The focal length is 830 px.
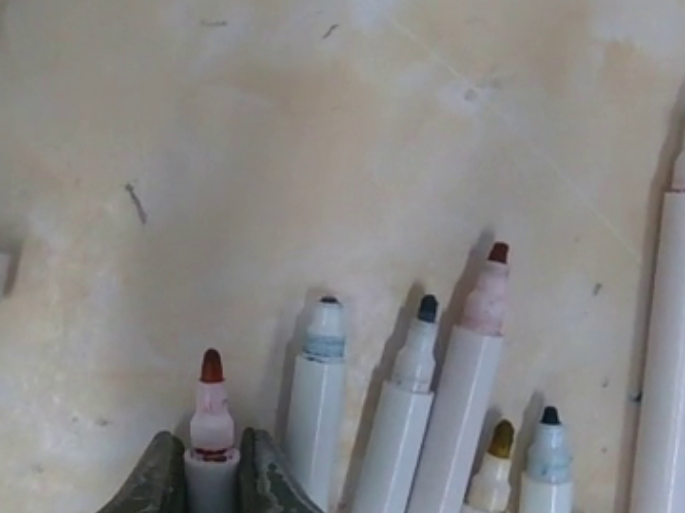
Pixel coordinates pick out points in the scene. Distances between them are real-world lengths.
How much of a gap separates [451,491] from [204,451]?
0.046 m

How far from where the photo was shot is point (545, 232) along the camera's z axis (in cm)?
15.2

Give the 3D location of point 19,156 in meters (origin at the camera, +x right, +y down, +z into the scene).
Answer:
(-0.055, -0.017, 0.137)

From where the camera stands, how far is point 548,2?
0.486 ft

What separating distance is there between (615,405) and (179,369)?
3.19 inches

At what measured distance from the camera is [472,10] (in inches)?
5.76

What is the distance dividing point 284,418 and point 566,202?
6.3cm

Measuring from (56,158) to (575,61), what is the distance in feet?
0.297

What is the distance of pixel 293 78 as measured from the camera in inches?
5.62

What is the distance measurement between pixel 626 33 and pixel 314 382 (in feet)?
0.264

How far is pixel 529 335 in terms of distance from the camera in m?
0.154

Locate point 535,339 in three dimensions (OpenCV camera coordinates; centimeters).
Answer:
(3.5, 1.5, 15.4)

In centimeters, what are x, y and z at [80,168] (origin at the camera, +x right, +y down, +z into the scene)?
(-4.5, -1.5, 13.9)

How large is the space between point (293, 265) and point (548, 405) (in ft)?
0.178

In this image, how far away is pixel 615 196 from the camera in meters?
0.154

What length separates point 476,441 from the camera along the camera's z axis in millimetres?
153

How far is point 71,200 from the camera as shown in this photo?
0.139 m

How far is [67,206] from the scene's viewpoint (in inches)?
5.48
